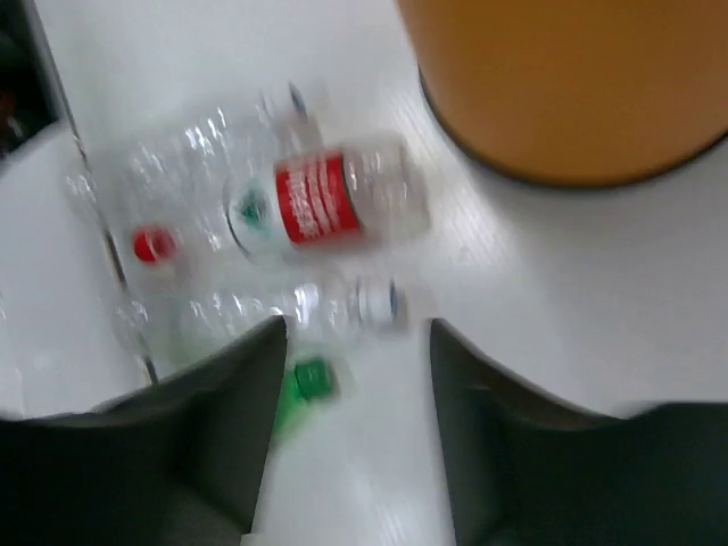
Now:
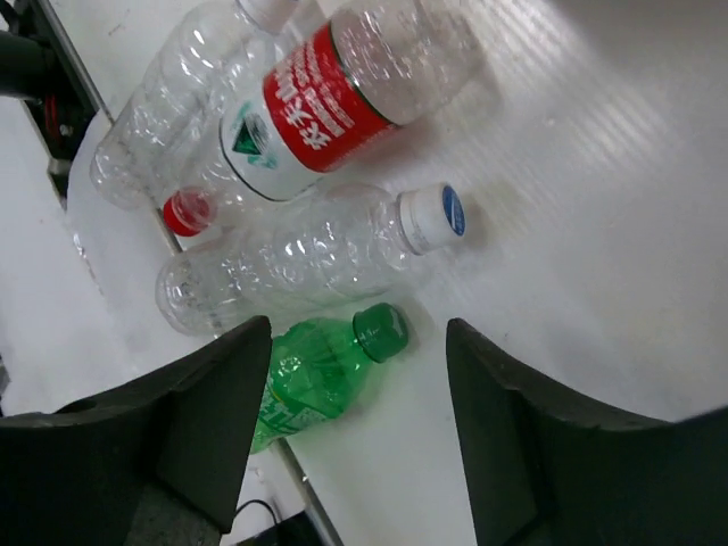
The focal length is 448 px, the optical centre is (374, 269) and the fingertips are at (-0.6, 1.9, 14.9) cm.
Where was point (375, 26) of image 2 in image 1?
[373, 166]
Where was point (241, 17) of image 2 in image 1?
[259, 114]
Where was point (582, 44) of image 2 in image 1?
[493, 212]
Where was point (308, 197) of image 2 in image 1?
[285, 265]
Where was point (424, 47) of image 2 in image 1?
[398, 186]
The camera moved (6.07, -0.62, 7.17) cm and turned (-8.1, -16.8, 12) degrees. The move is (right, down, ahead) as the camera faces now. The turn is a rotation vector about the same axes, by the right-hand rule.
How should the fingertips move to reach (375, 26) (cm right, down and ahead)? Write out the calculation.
Same point in image 1: (373, 166)
Lens distortion: small
With the camera's turn undone = (373, 166) rotated by (8.1, 16.8, -12) degrees = (480, 80)
Disparity in x = 480 - 375 = 105 px
Pixels from centre = 480 - 374 = 106 px
Depth = (focal length * move right - pixels from centre * move ahead) / disparity = (448 * 6.07 - 106 * 7.17) / 105 = (2719.36 - 760.02) / 105 = 1959.34 / 105 = 18.7 cm
Right of the camera = (x - centre x) * depth / focal length = (375 - 374) * 18.7 / 448 = 0.0 cm
Down from the camera = (y - centre y) * depth / focal length = (26 - 269) * 18.7 / 448 = -10.1 cm
Offset = (right, down, depth) - fingertips = (0.0, -10.1, 18.7) - (-0.6, 1.9, 14.9) = (0.6, -12.0, 3.8) cm
Between the fingers? no
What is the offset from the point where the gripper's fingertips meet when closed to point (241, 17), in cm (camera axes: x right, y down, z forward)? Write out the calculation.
Same point in image 1: (259, 114)
Lens distortion: small
With the camera's turn undone = (259, 114) rotated by (8.1, 16.8, -12) degrees = (353, 62)
Disparity in x = 353 - 241 = 112 px
Pixels from centre = 353 - 374 = -21 px
Depth = (focal length * move right - pixels from centre * move ahead) / disparity = (448 * 6.07 - (-21) * 7.17) / 112 = (2719.36 - (-150.57)) / 112 = 2869.93 / 112 = 25.6 cm
Right of the camera: about -7.7 cm
Down from the camera: about -14.6 cm
Offset = (right, down, depth) - fingertips = (-7.7, -14.6, 25.6) - (-0.6, 1.9, 14.9) = (-7.1, -16.5, 10.7) cm
Between the fingers? no
